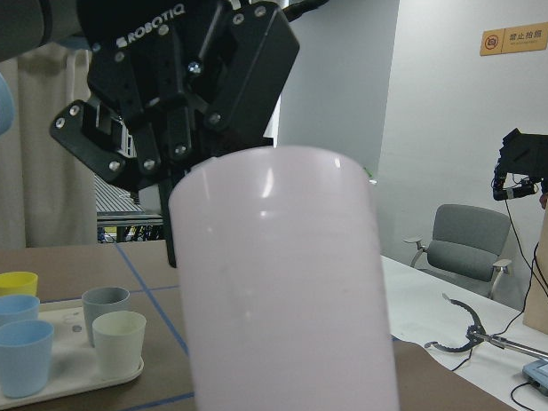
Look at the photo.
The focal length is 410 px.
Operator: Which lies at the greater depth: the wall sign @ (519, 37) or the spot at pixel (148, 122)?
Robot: The farther one is the wall sign @ (519, 37).
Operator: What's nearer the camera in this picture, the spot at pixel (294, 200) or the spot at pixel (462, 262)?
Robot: the spot at pixel (294, 200)
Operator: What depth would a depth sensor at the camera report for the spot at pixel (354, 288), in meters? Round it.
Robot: Somewhere near 0.11 metres.
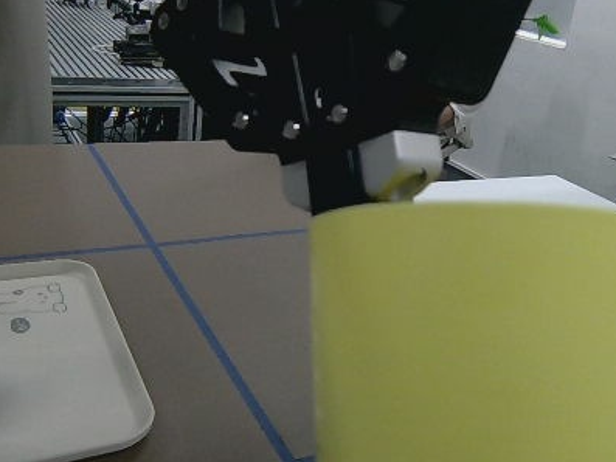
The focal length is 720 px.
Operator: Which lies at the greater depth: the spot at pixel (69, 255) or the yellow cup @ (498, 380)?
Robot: The farther one is the spot at pixel (69, 255).
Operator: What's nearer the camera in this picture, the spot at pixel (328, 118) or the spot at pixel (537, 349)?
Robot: the spot at pixel (537, 349)
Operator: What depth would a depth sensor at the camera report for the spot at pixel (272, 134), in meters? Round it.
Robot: Somewhere near 0.21 metres.
